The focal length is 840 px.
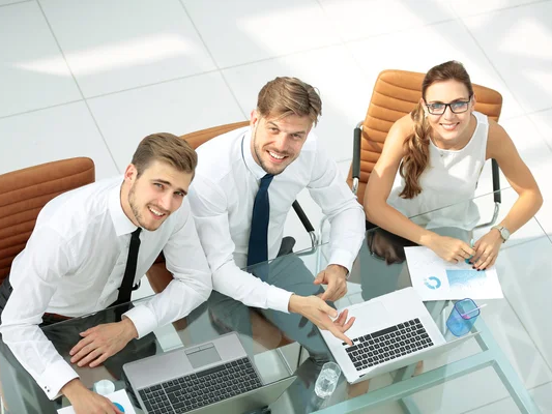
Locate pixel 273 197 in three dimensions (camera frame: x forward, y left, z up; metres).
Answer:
(3.06, 0.01, 0.04)

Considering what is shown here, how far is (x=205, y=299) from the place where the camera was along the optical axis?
2790 millimetres

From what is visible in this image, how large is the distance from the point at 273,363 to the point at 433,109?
1.11m

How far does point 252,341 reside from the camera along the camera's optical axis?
8.82 ft

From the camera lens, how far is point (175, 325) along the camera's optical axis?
2.71 meters

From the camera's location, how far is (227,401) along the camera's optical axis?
2408mm

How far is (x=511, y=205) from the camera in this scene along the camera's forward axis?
3.28 m

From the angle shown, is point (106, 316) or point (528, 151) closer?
point (106, 316)

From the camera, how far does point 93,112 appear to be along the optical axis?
4454 millimetres

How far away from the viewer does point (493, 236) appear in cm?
310

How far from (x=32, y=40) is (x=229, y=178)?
2.31 meters

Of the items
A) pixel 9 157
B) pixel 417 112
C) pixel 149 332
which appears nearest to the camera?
pixel 149 332

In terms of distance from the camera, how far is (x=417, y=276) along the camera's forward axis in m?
2.98

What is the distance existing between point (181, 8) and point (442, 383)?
3.05 m

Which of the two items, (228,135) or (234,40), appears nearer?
(228,135)

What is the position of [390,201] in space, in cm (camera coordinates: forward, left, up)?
(348, -48, 2)

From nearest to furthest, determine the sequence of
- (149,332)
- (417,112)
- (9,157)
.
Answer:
1. (149,332)
2. (417,112)
3. (9,157)

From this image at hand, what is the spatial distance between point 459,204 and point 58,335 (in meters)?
1.58

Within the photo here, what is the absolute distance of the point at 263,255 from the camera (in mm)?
3125

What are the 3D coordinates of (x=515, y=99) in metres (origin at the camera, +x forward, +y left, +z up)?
(4.97, -1.42, 0.63)

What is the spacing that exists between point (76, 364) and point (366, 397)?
0.91m

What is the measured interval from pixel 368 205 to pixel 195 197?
0.72 m

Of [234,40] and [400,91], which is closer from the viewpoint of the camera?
[400,91]
